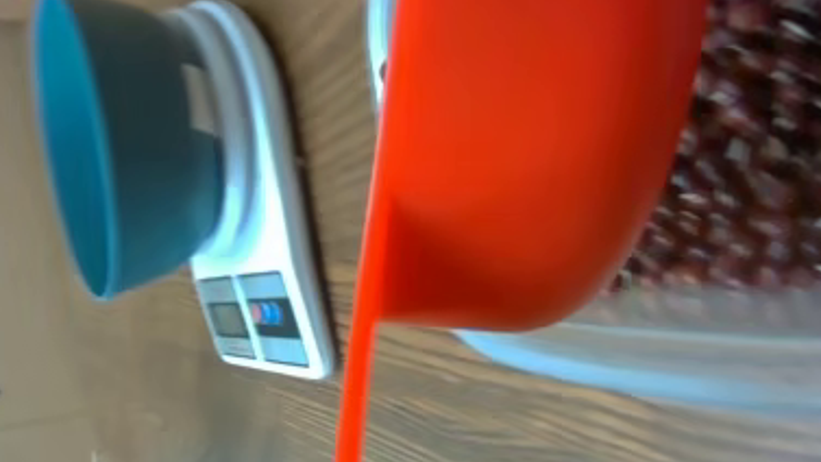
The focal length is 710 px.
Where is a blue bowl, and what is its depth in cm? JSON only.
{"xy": [131, 160], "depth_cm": 32.3}
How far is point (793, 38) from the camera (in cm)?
13.9
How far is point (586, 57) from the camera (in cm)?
8.8
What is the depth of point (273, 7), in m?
0.38
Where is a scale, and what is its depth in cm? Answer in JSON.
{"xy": [253, 264], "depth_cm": 40.4}
